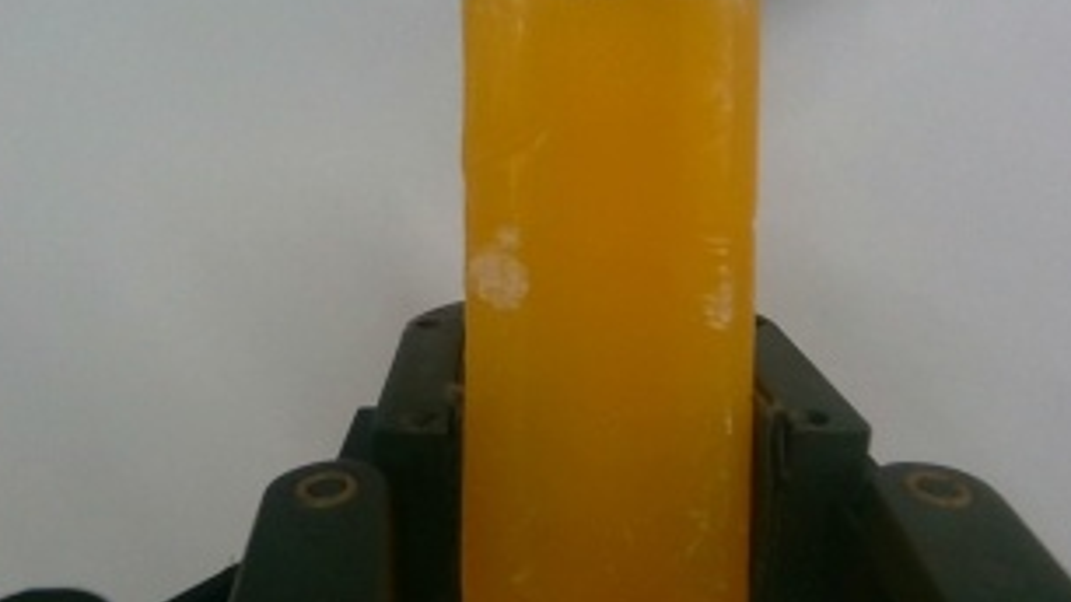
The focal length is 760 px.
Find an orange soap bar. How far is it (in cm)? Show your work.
Pixel: (610, 64)
Opposite edges: (467, 351), (750, 351)
Apparent size = 750 - 467 = 283 px
Physical size ≈ 3.0 cm
Depth = focal length × physical size / apparent size = 760 × 3.0 / 283 = 8.1 cm
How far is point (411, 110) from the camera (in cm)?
23.1
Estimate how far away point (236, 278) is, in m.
0.215
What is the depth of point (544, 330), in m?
0.081
